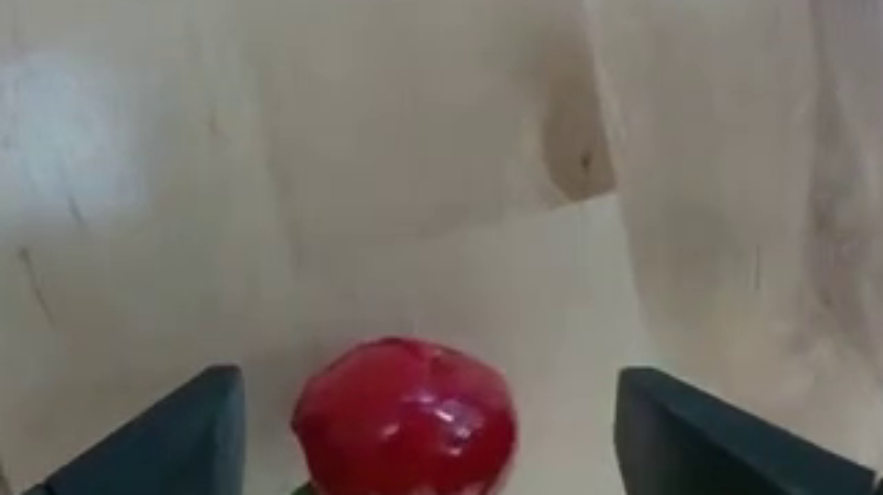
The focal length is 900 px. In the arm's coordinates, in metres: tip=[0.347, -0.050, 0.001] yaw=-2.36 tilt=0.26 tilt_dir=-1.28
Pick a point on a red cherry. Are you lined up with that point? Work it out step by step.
Red cherry: at (408, 444)
Where the gripper would land: (457, 404)
Offset right in the image ≈ -0.006 m
Offset up in the image ≈ -0.004 m
Image right, in the arm's axes = (cos(yaw), sin(yaw)) = (cos(-2.36), sin(-2.36)) = (-0.710, -0.704)
Image up, in the arm's axes = (-sin(yaw), cos(yaw)) = (0.704, -0.710)
Move = offset right × image right + offset up × image up = -0.006 × (-0.710, -0.704) + (-0.004) × (0.704, -0.710) = (0.001, 0.007) m
New position = tip + move = (0.347, -0.050) + (0.001, 0.007) = (0.348, -0.043) m
Length of the move = √(0.001² + 0.007²) = 0.007 m
Lined up (within 0.02 m)? 0.007 < 0.02, so yes
